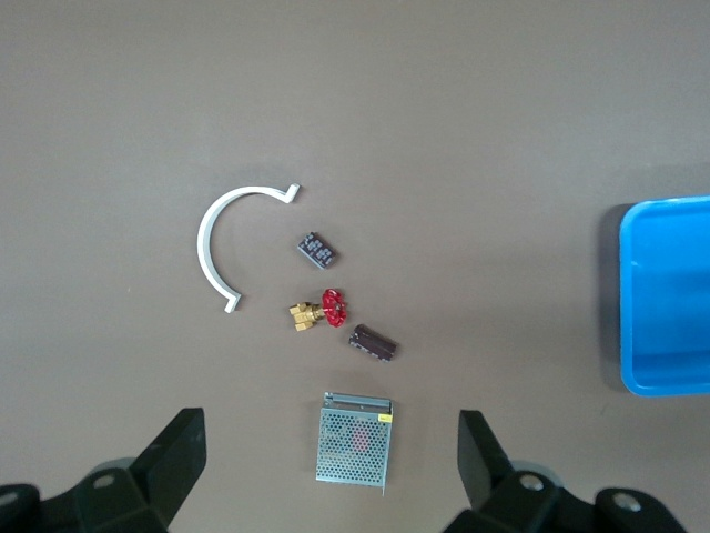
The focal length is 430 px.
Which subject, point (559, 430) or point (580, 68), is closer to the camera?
point (580, 68)

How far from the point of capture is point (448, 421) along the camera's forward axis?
624 mm

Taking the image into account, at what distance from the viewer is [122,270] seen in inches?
24.19

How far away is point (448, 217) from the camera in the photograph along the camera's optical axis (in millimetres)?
587

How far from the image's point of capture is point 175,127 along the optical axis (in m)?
0.585

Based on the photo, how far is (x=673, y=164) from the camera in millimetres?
566

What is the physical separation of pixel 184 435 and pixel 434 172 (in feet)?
1.666

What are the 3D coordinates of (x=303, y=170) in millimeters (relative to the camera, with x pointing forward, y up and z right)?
(586, 137, -75)

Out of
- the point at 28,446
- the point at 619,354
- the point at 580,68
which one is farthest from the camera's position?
the point at 28,446

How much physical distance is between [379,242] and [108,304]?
1.329ft

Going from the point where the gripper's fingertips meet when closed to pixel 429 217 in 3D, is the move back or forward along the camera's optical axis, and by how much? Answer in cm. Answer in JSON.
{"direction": "forward", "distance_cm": 42.4}

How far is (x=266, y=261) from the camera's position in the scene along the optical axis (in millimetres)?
605

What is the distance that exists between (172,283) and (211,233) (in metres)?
0.093

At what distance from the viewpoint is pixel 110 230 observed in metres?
0.607

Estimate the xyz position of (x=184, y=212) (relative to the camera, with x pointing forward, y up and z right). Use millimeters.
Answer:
(600, 82, -243)

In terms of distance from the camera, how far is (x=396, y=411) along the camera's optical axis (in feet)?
2.053

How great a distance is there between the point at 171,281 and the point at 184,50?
1.034ft

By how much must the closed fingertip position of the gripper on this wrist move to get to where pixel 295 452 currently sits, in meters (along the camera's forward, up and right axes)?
(0.477, -0.209, -0.084)

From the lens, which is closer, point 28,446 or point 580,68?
point 580,68

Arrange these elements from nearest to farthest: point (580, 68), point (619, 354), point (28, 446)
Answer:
point (580, 68)
point (619, 354)
point (28, 446)

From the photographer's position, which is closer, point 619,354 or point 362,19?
point 362,19

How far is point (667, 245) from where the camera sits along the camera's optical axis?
57.7 centimetres

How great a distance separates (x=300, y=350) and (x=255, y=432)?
0.146m

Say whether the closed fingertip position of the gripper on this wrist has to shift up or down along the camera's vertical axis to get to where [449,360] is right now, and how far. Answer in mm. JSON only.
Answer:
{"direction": "down", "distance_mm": 65}

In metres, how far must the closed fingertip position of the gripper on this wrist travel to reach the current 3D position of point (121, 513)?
0.085

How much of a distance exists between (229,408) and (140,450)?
0.158 metres

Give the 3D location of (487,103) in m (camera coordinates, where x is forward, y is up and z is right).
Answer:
(0.565, 0.221, 0.170)
